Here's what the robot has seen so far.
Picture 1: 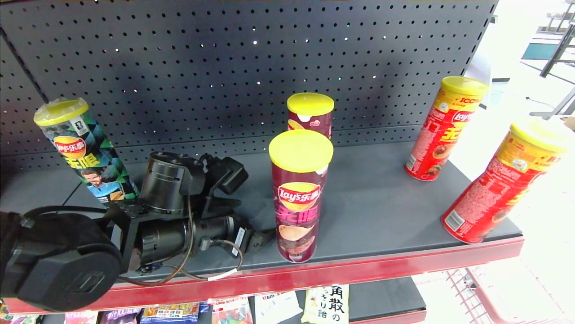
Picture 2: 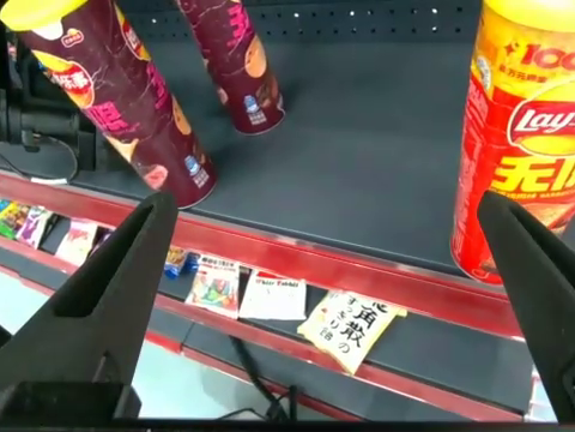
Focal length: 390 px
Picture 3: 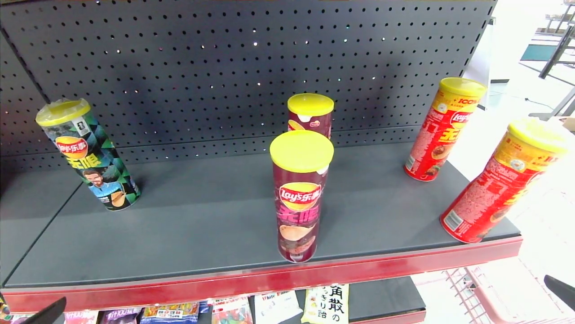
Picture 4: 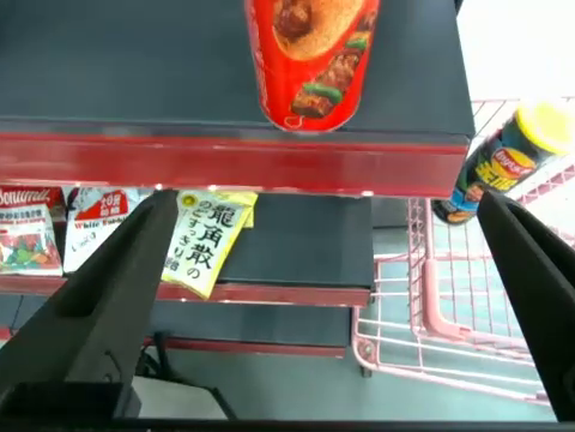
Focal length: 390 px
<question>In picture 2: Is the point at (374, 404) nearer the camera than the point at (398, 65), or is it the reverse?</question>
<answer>The point at (398, 65) is closest.</answer>
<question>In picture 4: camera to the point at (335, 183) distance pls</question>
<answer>Looks like 26.9 centimetres.</answer>
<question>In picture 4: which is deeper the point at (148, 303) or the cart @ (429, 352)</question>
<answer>Farther: the cart @ (429, 352)</answer>
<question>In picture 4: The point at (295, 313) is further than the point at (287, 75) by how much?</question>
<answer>Around 79.4 centimetres, I think.</answer>
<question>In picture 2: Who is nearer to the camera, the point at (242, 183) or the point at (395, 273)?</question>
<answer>the point at (395, 273)</answer>
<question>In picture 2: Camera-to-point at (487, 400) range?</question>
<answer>About 59.1 centimetres from the camera.</answer>
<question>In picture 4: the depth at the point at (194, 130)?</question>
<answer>That's 25.3 centimetres.</answer>
